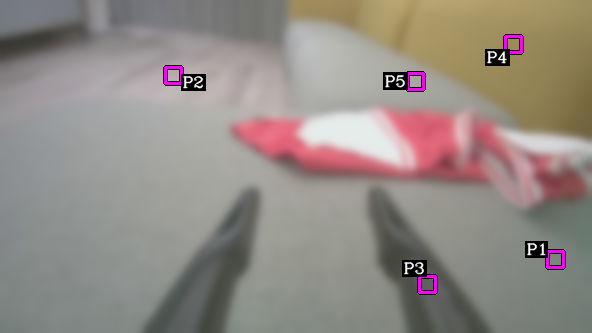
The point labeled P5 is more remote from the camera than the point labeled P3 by 0.703 meters.
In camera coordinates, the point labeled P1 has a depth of 0.199 meters.
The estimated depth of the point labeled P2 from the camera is 1.806 meters.
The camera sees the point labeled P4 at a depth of 0.772 meters.
